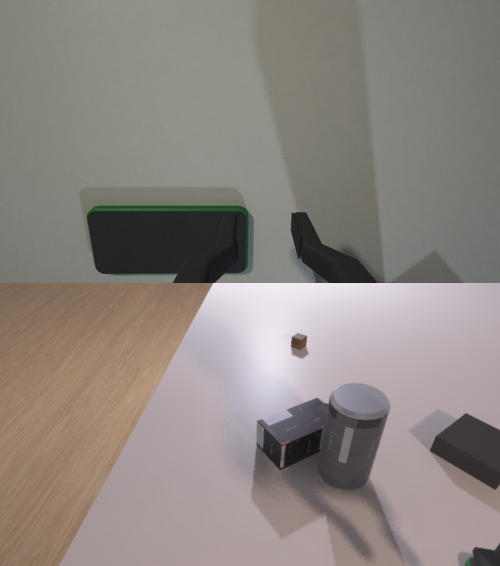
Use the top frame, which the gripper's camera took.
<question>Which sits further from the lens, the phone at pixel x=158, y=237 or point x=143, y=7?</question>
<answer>phone at pixel x=158, y=237</answer>
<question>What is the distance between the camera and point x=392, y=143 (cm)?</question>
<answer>22.4</answer>
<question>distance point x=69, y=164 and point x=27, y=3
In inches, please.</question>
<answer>5.1</answer>
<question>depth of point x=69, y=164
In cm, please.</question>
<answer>22.2</answer>
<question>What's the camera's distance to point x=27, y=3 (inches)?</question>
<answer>7.4</answer>
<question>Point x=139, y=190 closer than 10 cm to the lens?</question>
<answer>no</answer>
